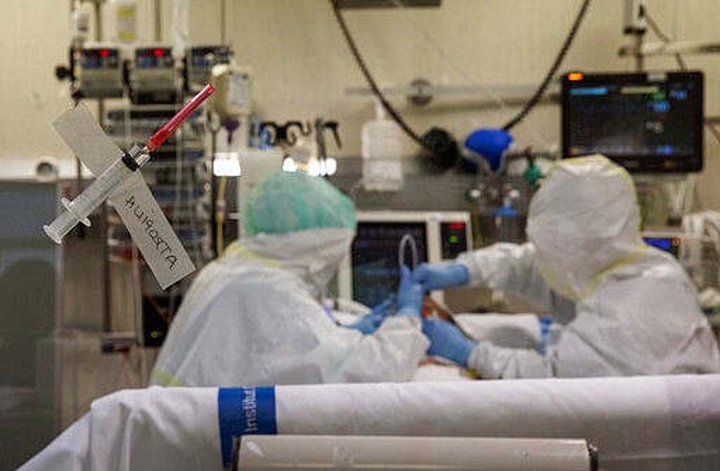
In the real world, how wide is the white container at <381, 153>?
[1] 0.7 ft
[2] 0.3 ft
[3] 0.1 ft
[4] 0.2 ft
2
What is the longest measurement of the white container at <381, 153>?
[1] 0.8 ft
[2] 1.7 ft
1
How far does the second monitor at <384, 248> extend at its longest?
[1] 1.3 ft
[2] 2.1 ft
1
